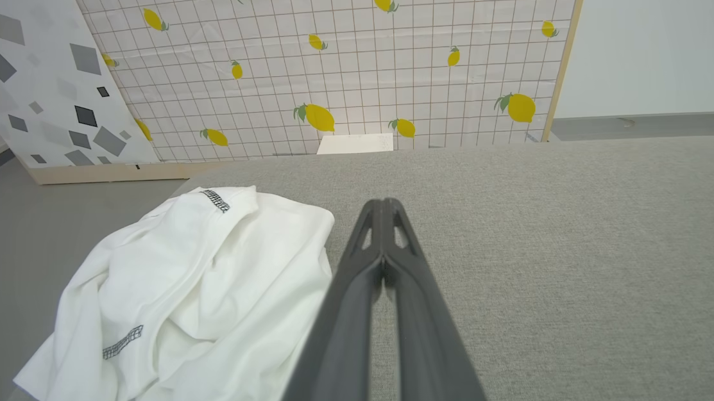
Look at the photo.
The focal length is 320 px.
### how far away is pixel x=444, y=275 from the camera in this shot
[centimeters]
26.1 centimeters

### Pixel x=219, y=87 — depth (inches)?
35.0 inches

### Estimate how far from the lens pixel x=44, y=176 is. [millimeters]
1142 millimeters

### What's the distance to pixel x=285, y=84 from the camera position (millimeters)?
870 millimeters

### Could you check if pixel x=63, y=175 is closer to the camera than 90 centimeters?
no

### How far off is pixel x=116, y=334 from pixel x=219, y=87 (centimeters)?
82.6 centimeters

